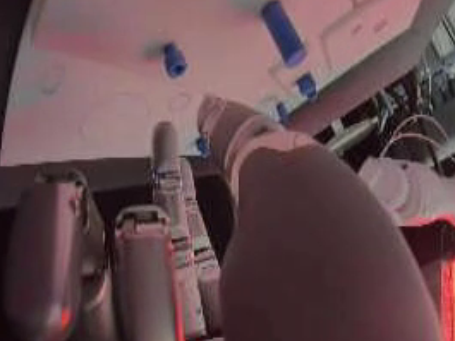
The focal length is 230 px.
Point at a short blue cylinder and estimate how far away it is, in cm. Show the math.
Pixel: (292, 50)
Edges: (268, 2), (299, 64)
Apparent size = √((299 - 268)² + (64 - 2)²) = 69 px
Physical size ≈ 4.3 cm
Depth = focal length × physical size / apparent size = 230 × 4.3 / 69 = 14.3 cm
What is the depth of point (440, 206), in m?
0.403
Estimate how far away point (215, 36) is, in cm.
15.1
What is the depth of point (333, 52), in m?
0.264
